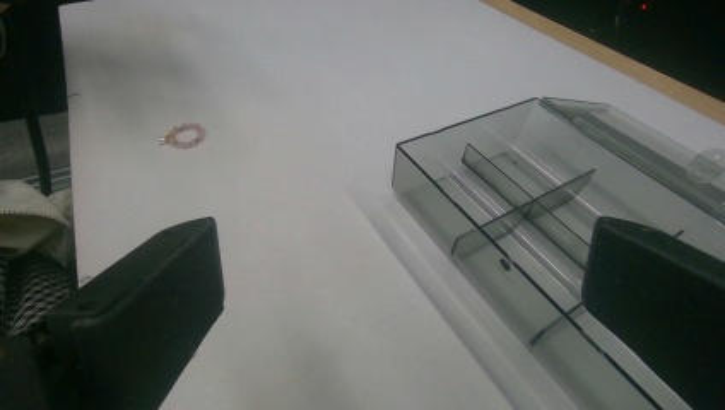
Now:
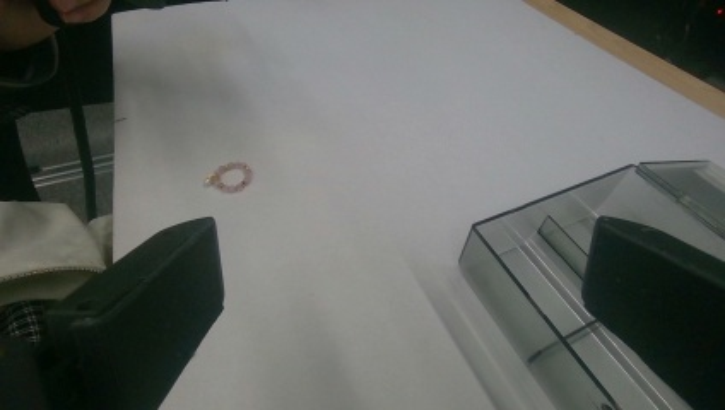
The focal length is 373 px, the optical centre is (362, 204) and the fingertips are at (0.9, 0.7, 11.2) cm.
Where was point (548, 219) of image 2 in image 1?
[469, 147]
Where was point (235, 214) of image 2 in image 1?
[190, 165]
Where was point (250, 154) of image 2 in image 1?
[203, 117]
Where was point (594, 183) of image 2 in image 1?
[502, 113]
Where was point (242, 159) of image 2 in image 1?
[195, 120]
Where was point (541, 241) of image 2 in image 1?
[468, 171]
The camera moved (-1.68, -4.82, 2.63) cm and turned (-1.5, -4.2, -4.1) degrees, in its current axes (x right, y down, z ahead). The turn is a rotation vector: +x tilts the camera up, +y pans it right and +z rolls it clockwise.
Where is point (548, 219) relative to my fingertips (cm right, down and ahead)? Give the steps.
In image 1: (469, 147)
Lens distortion: small
Corrected for the turn = (469, 147) rotated by (1.5, 4.2, 4.1) degrees = (504, 144)
Shift in y = 144 - 219 = -75 px
Pixels from centre = 144 - 204 = -60 px
Depth = (focal length · move down - pixels from centre · move ahead) / shift = (373 · (-4.82) - (-60) · 2.63) / (-75) = (-1797.86 - (-157.8)) / (-75) = -1640.06 / (-75) = 21.9 cm
Right of the camera = (x - centre x) · depth / focal length = (548 - 362) · 21.9 / 373 = 10.9 cm
Down from the camera = (y - centre y) · depth / focal length = (219 - 204) · 21.9 / 373 = 0.9 cm
Offset = (right, down, depth) - fingertips = (10.9, 0.9, 21.9) - (0.9, 0.7, 11.2) = (10.0, 0.2, 10.7) cm
Is that point where the fingertips would close? no
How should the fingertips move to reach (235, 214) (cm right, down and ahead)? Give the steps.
In image 1: (190, 165)
Lens distortion: small
Corrected for the turn = (190, 165) rotated by (1.5, 4.2, 4.1) degrees = (225, 145)
Shift in y = 145 - 214 = -69 px
Pixels from centre = 145 - 204 = -59 px
Depth = (focal length · move down - pixels from centre · move ahead) / shift = (373 · (-4.82) - (-59) · 2.63) / (-69) = (-1797.86 - (-155.17)) / (-69) = -1642.69 / (-69) = 23.8 cm
Right of the camera = (x - centre x) · depth / focal length = (235 - 362) · 23.8 / 373 = -8.1 cm
Down from the camera = (y - centre y) · depth / focal length = (214 - 204) · 23.8 / 373 = 0.6 cm
Offset = (right, down, depth) - fingertips = (-8.1, 0.6, 23.8) - (0.9, 0.7, 11.2) = (-9.0, -0.1, 12.6) cm
Is that point where the fingertips would close? no
